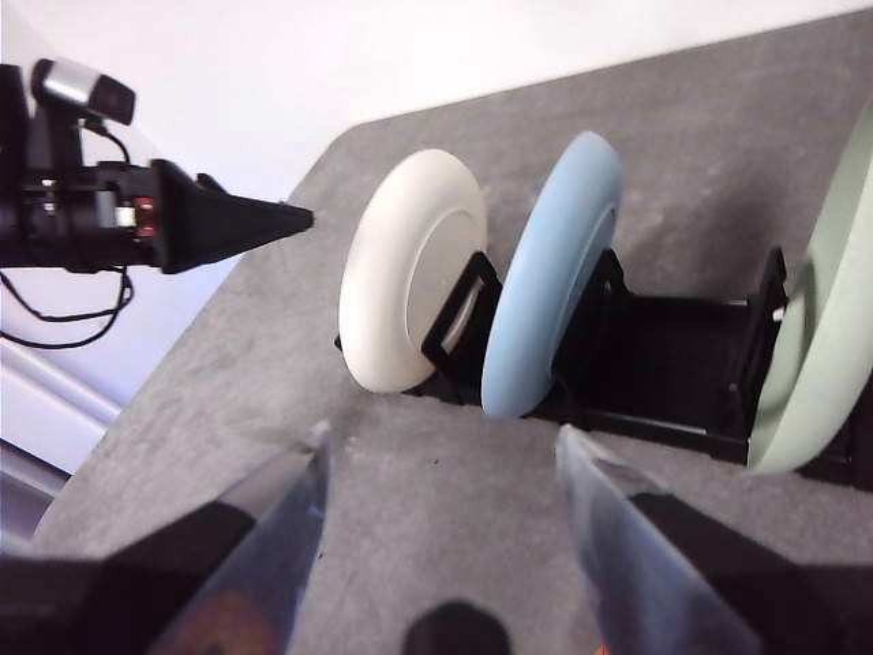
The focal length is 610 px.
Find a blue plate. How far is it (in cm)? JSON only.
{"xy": [570, 224], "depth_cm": 32.8}
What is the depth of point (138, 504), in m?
0.691
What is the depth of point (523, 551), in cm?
41.3
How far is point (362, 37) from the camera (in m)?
0.898
